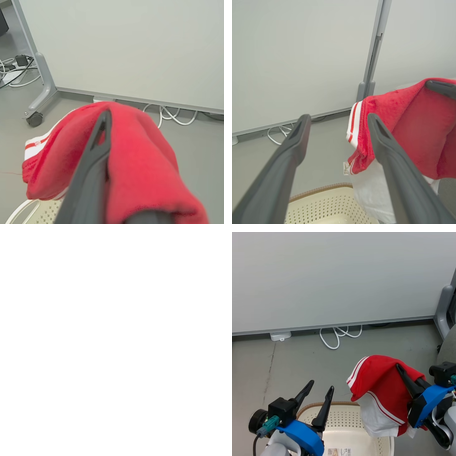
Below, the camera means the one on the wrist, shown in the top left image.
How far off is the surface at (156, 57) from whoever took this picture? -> 0.669 meters
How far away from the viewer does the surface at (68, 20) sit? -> 0.714 meters
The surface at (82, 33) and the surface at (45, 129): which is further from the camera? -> the surface at (45, 129)
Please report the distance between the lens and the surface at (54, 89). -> 0.964 meters
